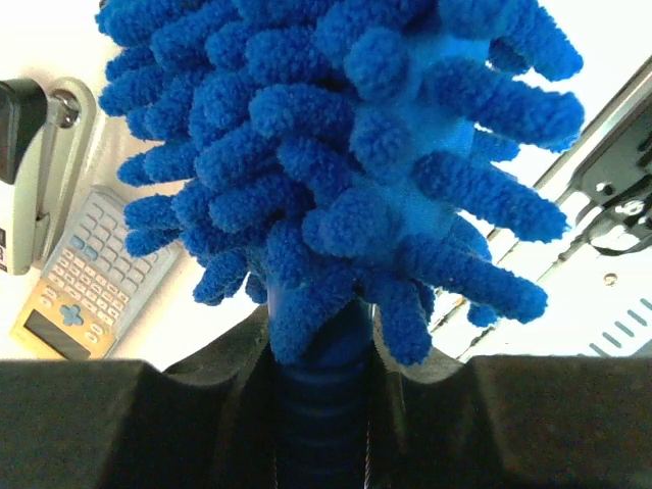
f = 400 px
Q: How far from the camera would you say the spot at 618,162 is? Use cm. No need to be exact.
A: Somewhere near 25 cm.
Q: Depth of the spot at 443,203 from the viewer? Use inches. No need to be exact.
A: Depth: 3 in.
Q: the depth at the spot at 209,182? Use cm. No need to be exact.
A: The depth is 7 cm.
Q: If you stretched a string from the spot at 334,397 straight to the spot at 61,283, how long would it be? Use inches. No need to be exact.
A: Best guess: 12 in.
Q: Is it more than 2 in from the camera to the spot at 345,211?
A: yes
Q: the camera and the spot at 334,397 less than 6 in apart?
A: yes
